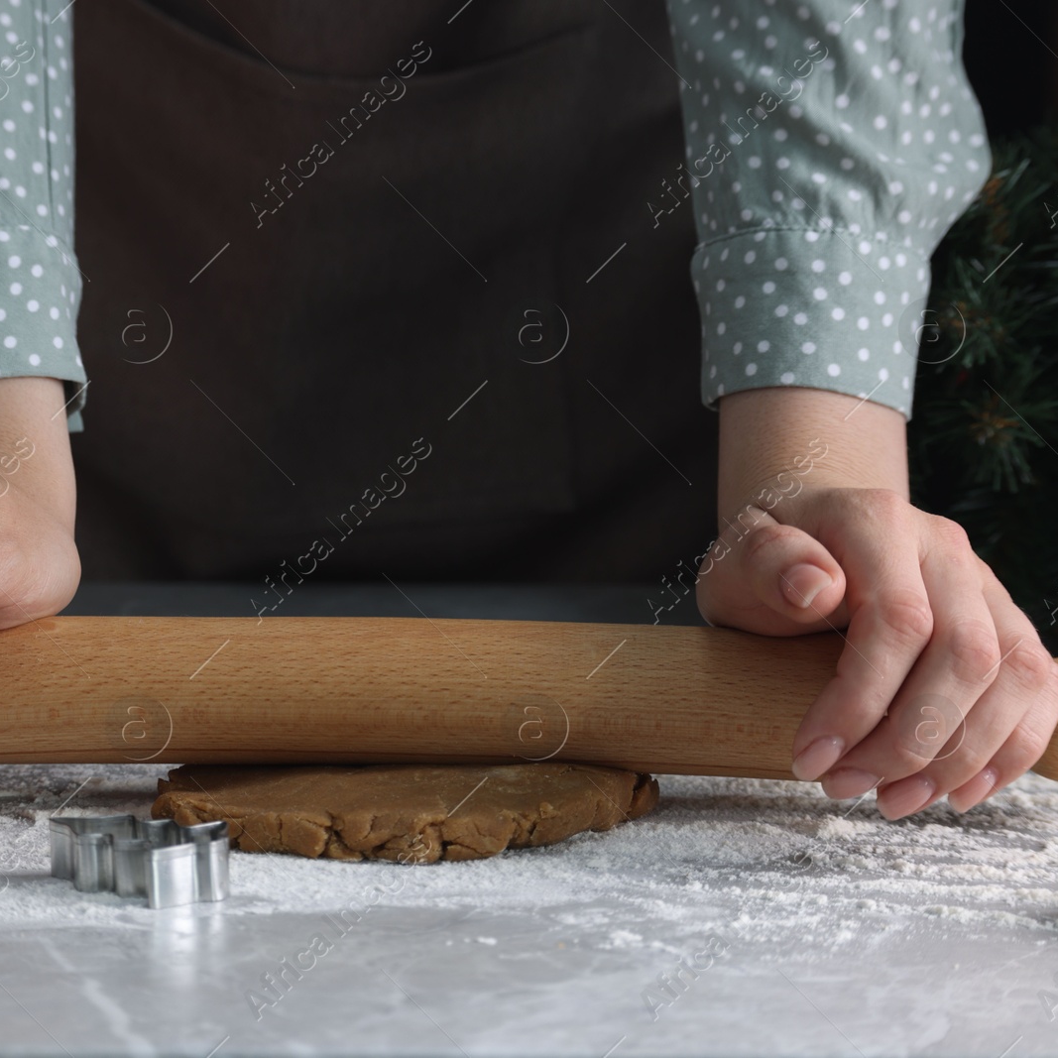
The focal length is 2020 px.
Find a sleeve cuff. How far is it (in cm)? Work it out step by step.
Pixel: (809, 314)
Endpoints: (701, 304), (920, 320)
Size in the image = sqrt((920 - 701)^2 + (320 - 304)^2) = 220 px
Physical size ≈ 8.3 cm
Depth = focal length * physical size / size in the image = 2020 * 8.3 / 220 = 76.2 cm
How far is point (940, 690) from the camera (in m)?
0.66
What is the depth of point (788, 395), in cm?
76.3
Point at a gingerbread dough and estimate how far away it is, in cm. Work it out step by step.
Pixel: (405, 806)
Endpoints: (152, 811), (651, 806)
Size in the image = sqrt((651 - 152)^2 + (811 - 806)^2) = 499 px
Physical size ≈ 17.0 cm
Depth = focal length * physical size / size in the image = 2020 * 17.0 / 499 = 68.8 cm
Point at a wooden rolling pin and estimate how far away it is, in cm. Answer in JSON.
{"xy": [369, 695], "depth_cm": 70.8}
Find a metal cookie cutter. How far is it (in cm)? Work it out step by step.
Pixel: (141, 857)
Endpoints: (51, 846), (226, 868)
Size in the image = sqrt((226 - 51)^2 + (868 - 846)^2) = 176 px
Physical size ≈ 5.6 cm
Depth = focal length * physical size / size in the image = 2020 * 5.6 / 176 = 64.3 cm
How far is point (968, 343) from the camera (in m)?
0.94
